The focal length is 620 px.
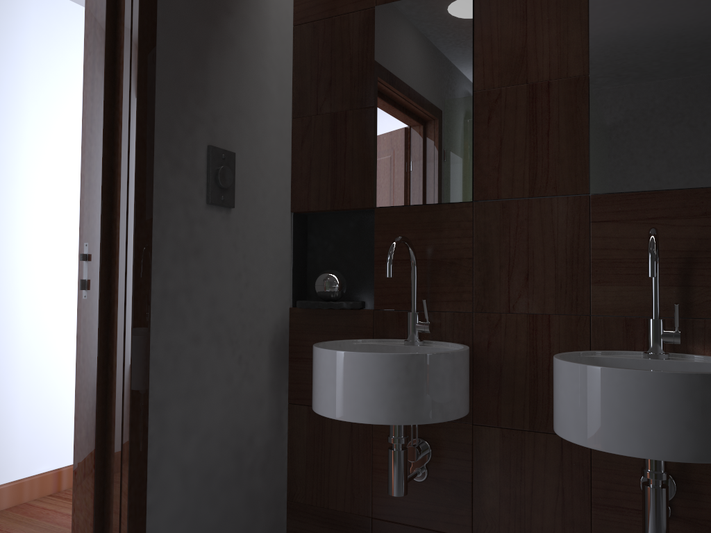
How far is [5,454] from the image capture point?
9.24 feet

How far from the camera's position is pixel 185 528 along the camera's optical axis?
1616 millimetres

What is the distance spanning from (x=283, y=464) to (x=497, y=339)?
827mm

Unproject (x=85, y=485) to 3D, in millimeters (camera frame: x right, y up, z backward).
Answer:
(-647, -524, -1474)

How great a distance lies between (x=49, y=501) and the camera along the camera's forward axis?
9.50 feet

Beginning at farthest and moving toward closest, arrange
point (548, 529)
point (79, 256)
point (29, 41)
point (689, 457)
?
1. point (29, 41)
2. point (548, 529)
3. point (79, 256)
4. point (689, 457)

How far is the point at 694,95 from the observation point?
151 cm

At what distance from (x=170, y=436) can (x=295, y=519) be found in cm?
65

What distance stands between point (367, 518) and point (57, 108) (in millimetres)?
2476

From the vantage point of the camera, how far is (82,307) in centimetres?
150

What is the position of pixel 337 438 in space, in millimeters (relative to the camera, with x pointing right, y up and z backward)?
(-56, -546, -1947)

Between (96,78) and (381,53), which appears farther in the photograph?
(381,53)

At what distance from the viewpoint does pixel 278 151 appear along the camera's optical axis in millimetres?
2007

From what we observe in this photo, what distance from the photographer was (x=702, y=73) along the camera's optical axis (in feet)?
4.93

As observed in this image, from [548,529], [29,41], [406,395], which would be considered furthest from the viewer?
[29,41]

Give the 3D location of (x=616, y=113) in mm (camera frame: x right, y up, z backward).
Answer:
(675, 396, -1591)

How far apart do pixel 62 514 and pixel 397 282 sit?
1.97m

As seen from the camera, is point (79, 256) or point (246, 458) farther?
point (246, 458)

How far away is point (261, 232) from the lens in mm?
1920

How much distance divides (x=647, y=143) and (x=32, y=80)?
108 inches

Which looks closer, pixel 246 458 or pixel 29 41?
pixel 246 458

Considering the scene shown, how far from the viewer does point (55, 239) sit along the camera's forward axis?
3.05m

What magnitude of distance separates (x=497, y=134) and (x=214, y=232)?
84 cm
